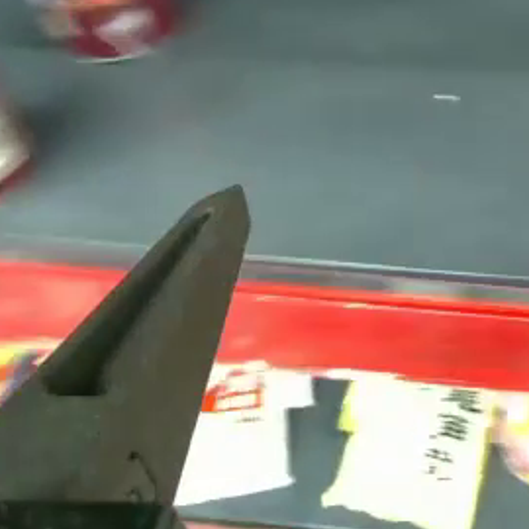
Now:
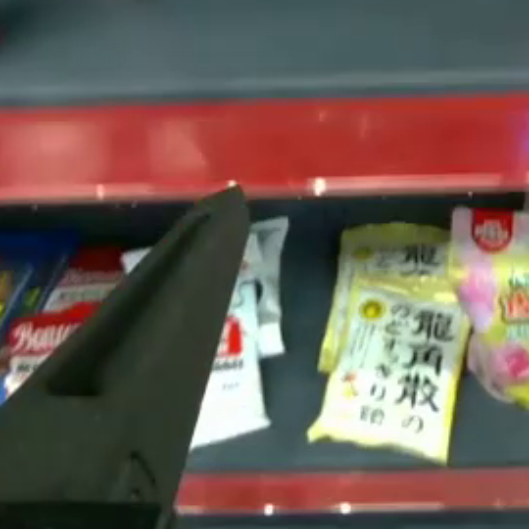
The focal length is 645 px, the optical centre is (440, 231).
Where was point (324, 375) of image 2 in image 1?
[343, 435]
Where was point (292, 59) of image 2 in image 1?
[334, 230]
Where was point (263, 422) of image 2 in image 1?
[282, 479]
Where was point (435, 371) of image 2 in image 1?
[462, 444]
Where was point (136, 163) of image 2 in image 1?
hidden
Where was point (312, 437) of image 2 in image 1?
[326, 503]
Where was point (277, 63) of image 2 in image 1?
[317, 235]
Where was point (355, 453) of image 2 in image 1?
[372, 525]
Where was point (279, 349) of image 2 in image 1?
[308, 403]
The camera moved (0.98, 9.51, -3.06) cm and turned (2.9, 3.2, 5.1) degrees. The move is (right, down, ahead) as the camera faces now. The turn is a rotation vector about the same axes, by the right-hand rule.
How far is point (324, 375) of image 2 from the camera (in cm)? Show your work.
In image 1: (343, 435)
Lens distortion: small
Without the rotation = (343, 435) rotated by (-2.9, -3.2, -5.1) degrees = (324, 483)
Disparity in y = 483 - 375 = 108 px
Pixels from centre = 483 - 231 = 252 px
Depth = (focal length * move down - pixels from centre * move ahead) / disparity = (645 * 9.51 - 252 * (-3.06)) / 108 = (6133.95 - (-771.12)) / 108 = 6905.07 / 108 = 63.9 cm
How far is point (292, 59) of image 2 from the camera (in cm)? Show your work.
In image 1: (334, 230)
Lens distortion: small
Without the rotation = (334, 230) rotated by (-2.9, -3.2, -5.1) degrees = (298, 274)
Disparity in y = 274 - 59 = 215 px
Pixels from centre = 274 - 231 = 43 px
Depth = (focal length * move down - pixels from centre * move ahead) / disparity = (645 * 9.51 - 43 * (-3.06)) / 215 = (6133.95 - (-131.58)) / 215 = 6265.53 / 215 = 29.1 cm
